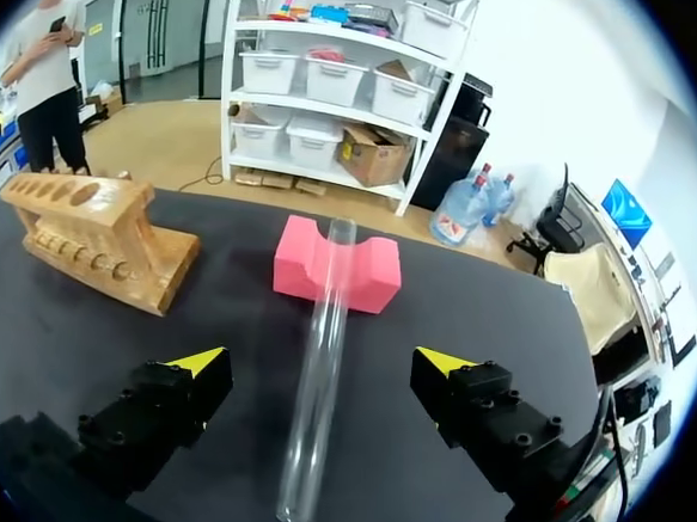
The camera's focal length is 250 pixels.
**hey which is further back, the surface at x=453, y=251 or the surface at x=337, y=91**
the surface at x=337, y=91

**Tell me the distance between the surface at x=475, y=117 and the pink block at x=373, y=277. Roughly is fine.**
1.65 meters

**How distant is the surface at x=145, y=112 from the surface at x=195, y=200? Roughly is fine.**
3.46 meters

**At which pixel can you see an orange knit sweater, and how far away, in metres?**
No orange knit sweater in view, so I can't say.

